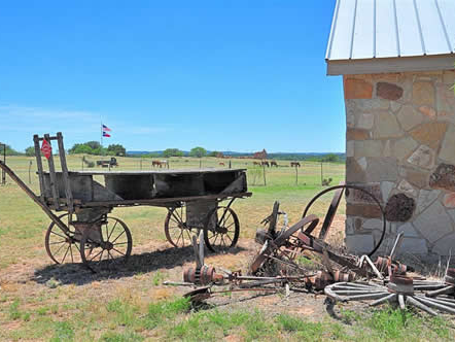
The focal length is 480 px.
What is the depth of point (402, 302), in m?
4.50
